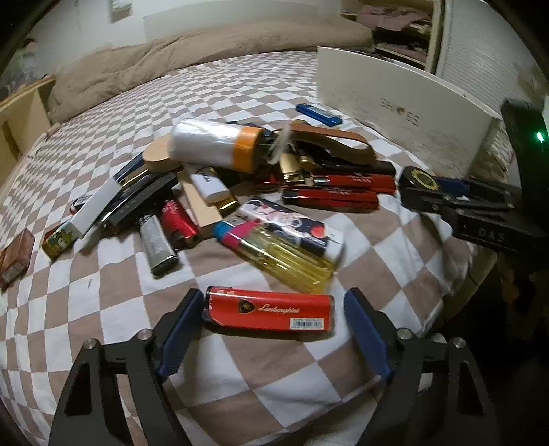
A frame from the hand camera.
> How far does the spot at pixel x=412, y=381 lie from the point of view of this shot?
Approximately 4.4 cm.
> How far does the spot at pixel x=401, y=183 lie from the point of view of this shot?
Approximately 16.4 cm.
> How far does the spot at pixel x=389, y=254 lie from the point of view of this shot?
Approximately 13.7 cm.
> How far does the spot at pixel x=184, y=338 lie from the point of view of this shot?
Approximately 8.2 cm.
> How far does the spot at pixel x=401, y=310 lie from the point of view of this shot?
Approximately 11.6 cm.
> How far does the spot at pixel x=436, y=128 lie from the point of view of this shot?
Approximately 17.0 cm.
